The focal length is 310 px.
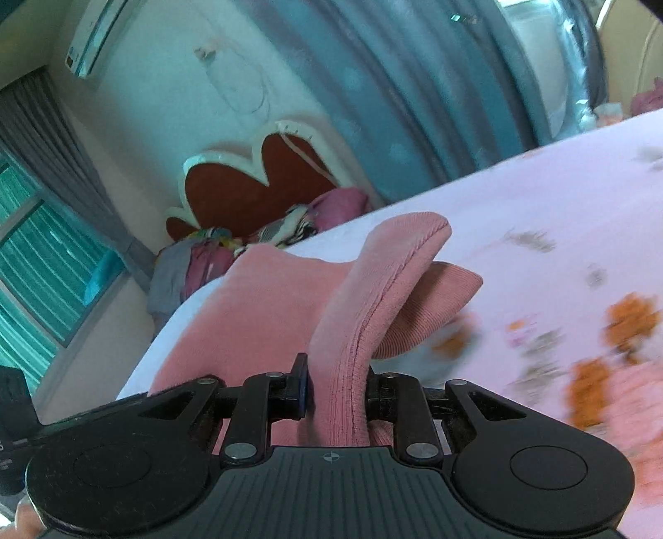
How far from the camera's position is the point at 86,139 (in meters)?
1.618

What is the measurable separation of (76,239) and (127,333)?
110.8 cm

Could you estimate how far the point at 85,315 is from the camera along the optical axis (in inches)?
60.27

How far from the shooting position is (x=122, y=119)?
4.972ft

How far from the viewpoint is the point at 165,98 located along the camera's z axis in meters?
1.354

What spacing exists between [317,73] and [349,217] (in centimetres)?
63.4

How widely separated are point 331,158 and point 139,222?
1498 millimetres

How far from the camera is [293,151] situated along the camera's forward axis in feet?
4.444

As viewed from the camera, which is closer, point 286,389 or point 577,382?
point 286,389

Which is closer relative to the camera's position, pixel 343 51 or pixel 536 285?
pixel 536 285

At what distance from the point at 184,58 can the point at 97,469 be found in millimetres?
1779

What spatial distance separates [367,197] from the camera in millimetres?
1425

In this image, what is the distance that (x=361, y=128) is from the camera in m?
1.147

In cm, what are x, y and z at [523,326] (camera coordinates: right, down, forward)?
(16.6, 3.5, 22.1)

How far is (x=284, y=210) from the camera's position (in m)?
1.605

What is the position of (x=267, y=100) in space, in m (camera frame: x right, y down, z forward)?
(-0.276, -0.863, 1.251)

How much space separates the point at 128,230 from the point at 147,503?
2293 millimetres

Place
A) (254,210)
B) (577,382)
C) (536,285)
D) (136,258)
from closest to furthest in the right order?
(577,382), (536,285), (254,210), (136,258)

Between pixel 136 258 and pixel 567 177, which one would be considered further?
pixel 136 258

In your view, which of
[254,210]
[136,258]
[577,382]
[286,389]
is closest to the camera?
[286,389]

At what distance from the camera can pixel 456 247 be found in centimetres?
34.3

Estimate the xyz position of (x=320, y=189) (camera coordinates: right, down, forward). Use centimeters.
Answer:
(-2.6, -46.0, 145.9)

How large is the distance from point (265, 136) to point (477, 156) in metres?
0.965
